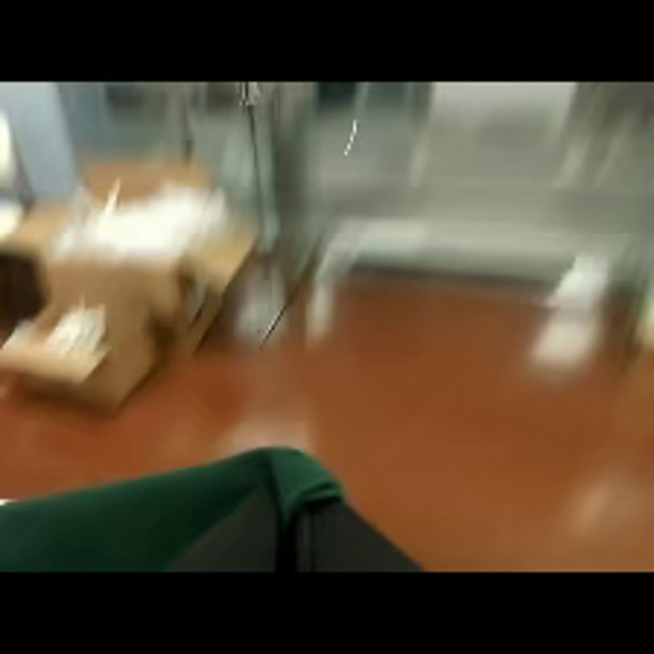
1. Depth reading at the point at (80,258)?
74.9 centimetres
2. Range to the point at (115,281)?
76.1 centimetres
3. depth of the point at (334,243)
102.0 centimetres
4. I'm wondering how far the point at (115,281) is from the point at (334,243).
38.4 centimetres
